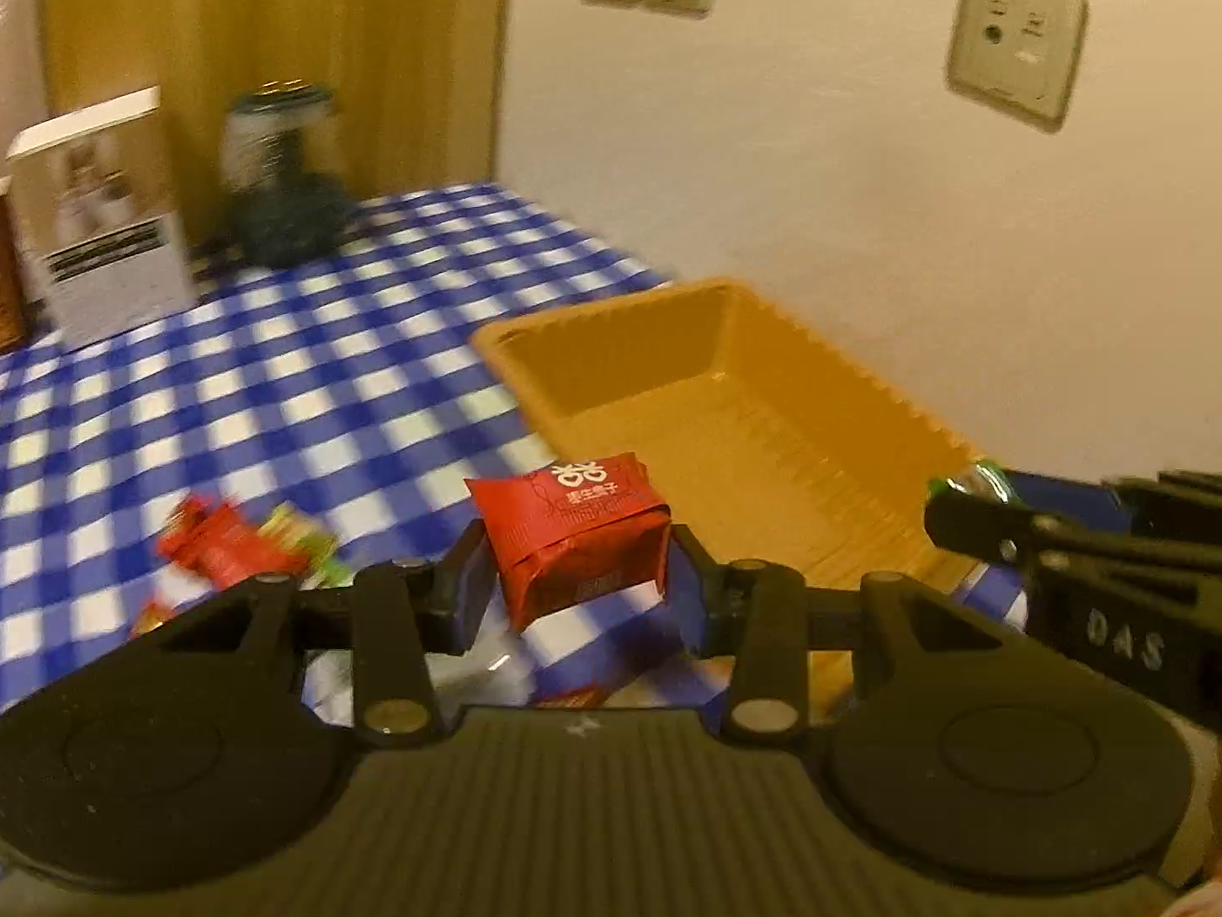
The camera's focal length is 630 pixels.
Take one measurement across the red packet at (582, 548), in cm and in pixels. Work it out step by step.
Physical span ≈ 3.3 cm
Opposite edges: (559, 465), (595, 596)
Span in the image = sqrt((595 - 559)^2 + (596 - 465)^2) = 136 px
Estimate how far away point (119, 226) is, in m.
0.396
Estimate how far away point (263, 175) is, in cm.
48.6
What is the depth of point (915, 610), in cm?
8.1
